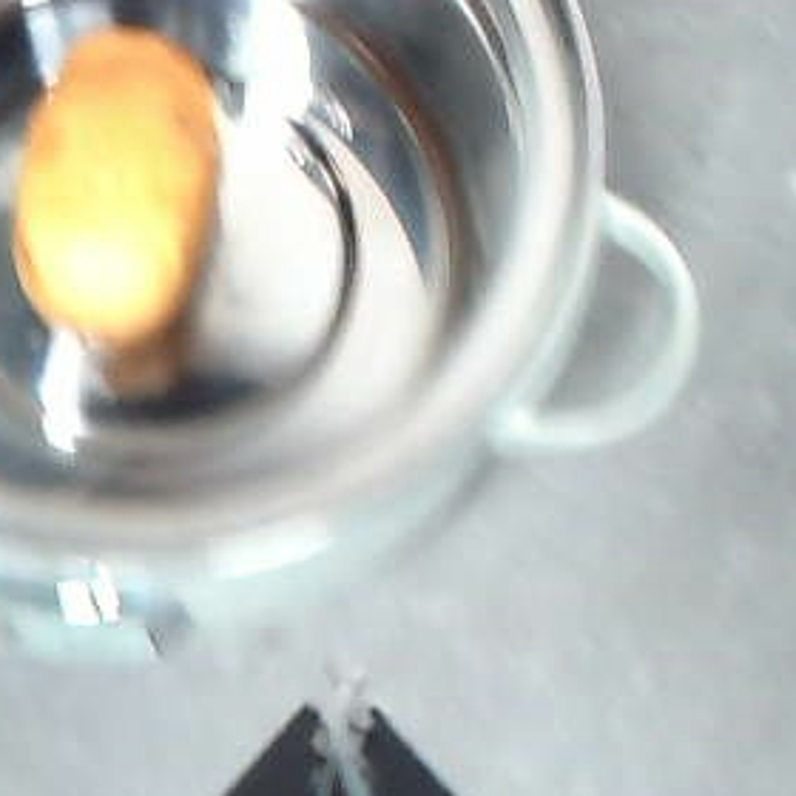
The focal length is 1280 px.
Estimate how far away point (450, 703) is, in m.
0.428
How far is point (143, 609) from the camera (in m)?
0.315
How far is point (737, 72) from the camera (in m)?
0.485
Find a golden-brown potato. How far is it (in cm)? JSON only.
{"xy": [117, 180], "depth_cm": 35.0}
